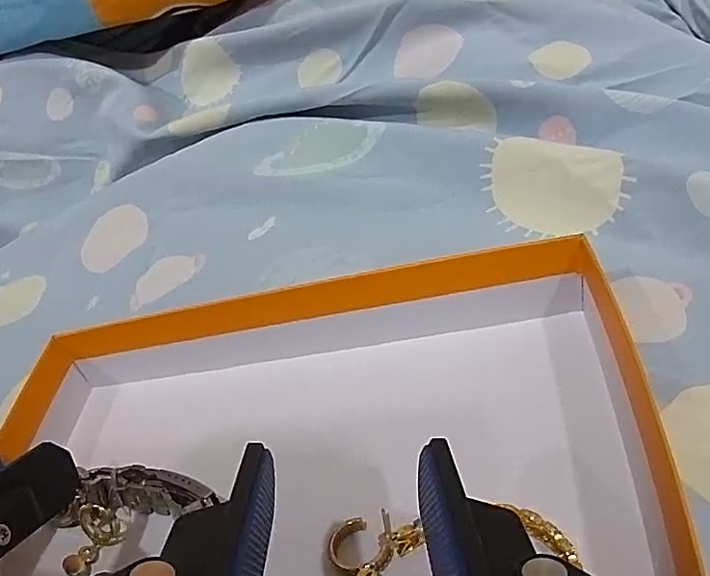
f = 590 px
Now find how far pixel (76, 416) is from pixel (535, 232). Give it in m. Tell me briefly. 0.203m
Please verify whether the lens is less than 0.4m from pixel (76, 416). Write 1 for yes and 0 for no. 1
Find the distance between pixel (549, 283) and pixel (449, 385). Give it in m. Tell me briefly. roughly 0.047m
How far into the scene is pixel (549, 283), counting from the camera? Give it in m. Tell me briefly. About 0.189m.
